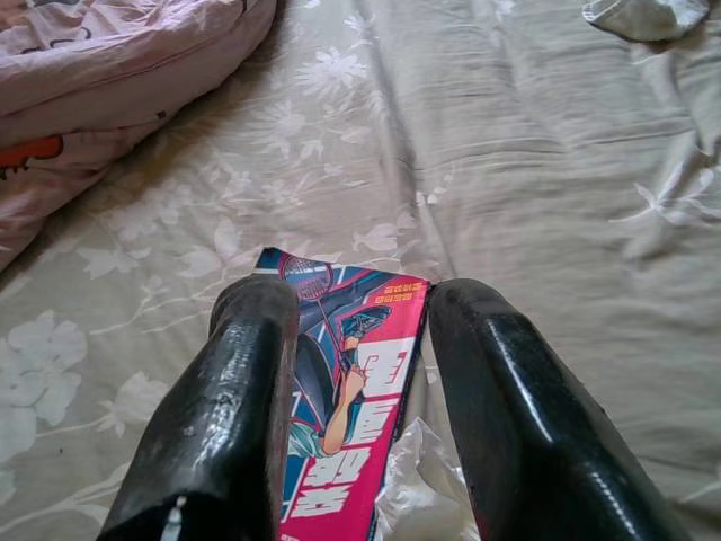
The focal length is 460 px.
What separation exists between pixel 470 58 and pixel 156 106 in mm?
310

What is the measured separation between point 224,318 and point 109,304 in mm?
307

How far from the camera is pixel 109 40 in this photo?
1.202 feet

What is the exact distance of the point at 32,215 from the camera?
35.2 cm

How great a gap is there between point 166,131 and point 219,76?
76mm

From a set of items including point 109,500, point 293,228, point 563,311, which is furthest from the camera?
point 293,228

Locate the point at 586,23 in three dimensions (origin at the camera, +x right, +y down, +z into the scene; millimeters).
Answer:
(236, -254, 464)

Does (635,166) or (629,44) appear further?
(629,44)

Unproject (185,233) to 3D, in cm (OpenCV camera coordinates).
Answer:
(-14.6, -2.5, 36.1)

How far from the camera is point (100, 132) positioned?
381mm

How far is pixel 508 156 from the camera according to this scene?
379 mm

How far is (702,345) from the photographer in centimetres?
28.4

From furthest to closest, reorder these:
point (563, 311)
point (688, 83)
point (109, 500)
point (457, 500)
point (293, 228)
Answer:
point (688, 83)
point (293, 228)
point (563, 311)
point (109, 500)
point (457, 500)

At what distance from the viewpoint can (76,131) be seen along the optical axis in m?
0.371

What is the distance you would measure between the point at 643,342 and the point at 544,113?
0.735 ft

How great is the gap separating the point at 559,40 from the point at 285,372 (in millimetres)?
505

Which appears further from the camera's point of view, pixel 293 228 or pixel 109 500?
pixel 293 228

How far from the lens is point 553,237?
334 mm

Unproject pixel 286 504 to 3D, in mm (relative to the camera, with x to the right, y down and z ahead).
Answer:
(-42, 132, 241)

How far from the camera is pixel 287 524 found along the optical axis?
235 mm

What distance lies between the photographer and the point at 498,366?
66mm

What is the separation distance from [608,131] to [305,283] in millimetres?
299
